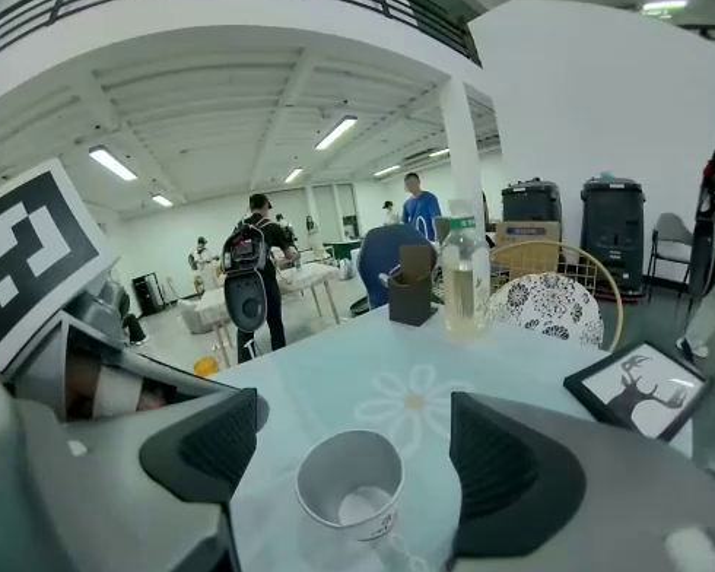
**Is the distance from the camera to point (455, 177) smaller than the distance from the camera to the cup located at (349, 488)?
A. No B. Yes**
A. No

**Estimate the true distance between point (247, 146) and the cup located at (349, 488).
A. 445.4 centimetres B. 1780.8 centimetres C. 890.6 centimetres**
A. 445.4 centimetres

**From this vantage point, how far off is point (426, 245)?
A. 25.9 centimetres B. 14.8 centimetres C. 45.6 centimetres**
C. 45.6 centimetres

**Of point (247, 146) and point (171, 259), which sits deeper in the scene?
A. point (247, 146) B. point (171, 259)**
B. point (171, 259)

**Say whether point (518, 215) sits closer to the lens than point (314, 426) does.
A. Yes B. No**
B. No

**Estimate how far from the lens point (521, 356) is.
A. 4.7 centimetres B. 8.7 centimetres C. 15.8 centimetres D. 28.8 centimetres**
D. 28.8 centimetres

